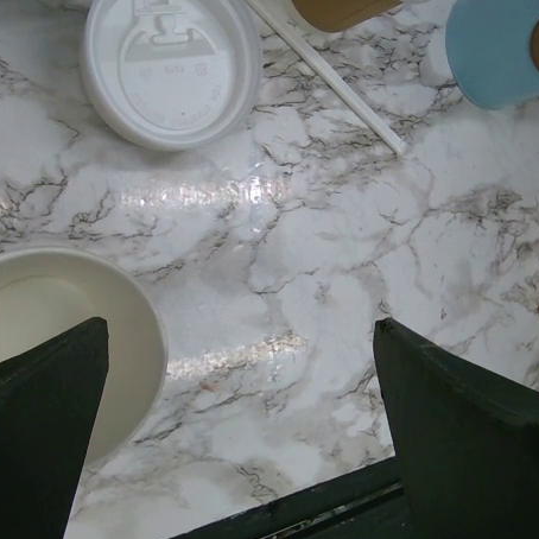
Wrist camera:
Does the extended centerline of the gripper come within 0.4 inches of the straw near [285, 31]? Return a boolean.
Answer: False
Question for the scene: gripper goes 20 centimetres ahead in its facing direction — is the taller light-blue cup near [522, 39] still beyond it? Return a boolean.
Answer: True
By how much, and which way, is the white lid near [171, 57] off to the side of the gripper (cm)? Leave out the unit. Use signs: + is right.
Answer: -4.1
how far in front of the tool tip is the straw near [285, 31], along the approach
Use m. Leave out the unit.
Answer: 0.251
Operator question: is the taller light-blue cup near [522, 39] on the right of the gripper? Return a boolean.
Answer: True
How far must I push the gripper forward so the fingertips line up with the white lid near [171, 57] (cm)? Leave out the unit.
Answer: 16.3
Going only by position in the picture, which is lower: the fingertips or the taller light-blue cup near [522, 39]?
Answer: The fingertips
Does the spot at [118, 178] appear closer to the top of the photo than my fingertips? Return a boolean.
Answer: True
